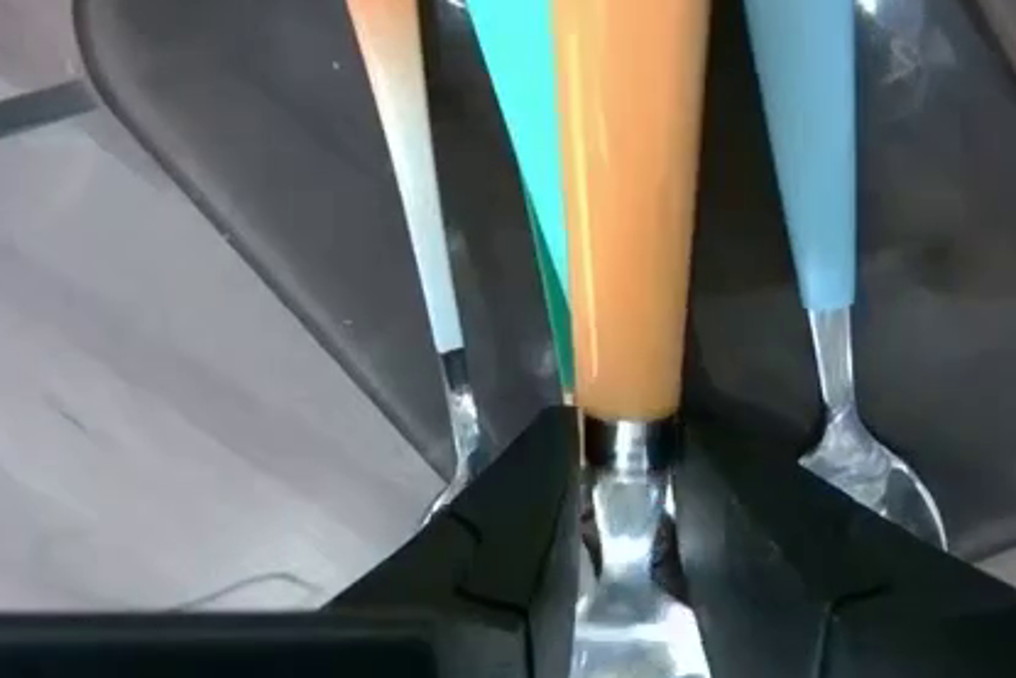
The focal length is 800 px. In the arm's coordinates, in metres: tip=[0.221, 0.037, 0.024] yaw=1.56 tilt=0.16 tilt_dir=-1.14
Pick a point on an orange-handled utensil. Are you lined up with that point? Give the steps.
Orange-handled utensil: pixel (627, 123)
Where the gripper would land: (653, 334)
Gap right in the picture ≈ -0.002 m
Gap up in the picture ≈ 0.048 m
Picture right, in the arm's axes = (cos(yaw), sin(yaw)) = (cos(1.56), sin(1.56)) = (0.011, 1.000)
Picture up, in the arm's axes = (-sin(yaw), cos(yaw)) = (-1.000, 0.011)
Move = gap right × picture right + gap up × picture up = -0.002 × (0.011, 1.000) + 0.048 × (-1.000, 0.011) = (-0.048, -0.001) m
Goal = tip + move = (0.221, 0.037) + (-0.048, -0.001) = (0.173, 0.036) m
Length of the move = √((-0.048)² + (-0.001)²) = 0.048 m
Lined up (within 0.02 m)? 0.048 ≥ 0.02, so no
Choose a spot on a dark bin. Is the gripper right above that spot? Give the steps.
Dark bin: pixel (1012, 441)
Where the gripper would land: (653, 334)
Gap right in the picture ≈ 0.064 m
Gap up in the picture ≈ -0.015 m
Picture right, in the arm's axes = (cos(yaw), sin(yaw)) = (cos(1.56), sin(1.56)) = (0.011, 1.000)
Picture up, in the arm's axes = (-sin(yaw), cos(yaw)) = (-1.000, 0.011)
Move = gap right × picture right + gap up × picture up = 0.064 × (0.011, 1.000) + (-0.015) × (-1.000, 0.011) = (0.016, 0.064) m
Goal = tip + move = (0.221, 0.037) + (0.016, 0.064) = (0.237, 0.101) m
Length of the move = √(0.016² + 0.064²) = 0.066 m
Lined up (within 0.02 m)? 0.066 ≥ 0.02, so no
